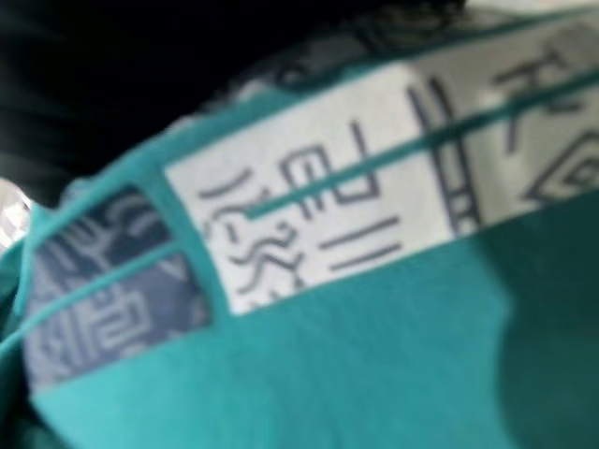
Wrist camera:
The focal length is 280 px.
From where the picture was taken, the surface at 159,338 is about sixty-two millimetres away.
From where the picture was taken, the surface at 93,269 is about sixty-two millimetres away.
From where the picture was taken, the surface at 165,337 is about sixty-two millimetres away.
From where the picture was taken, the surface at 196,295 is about sixty-one millimetres away.
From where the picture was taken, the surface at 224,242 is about fifty-seven millimetres away.
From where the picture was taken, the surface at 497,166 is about fifty-two millimetres away.
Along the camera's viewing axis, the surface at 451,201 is fifty-three millimetres out.
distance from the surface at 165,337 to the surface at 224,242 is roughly twenty-five millimetres
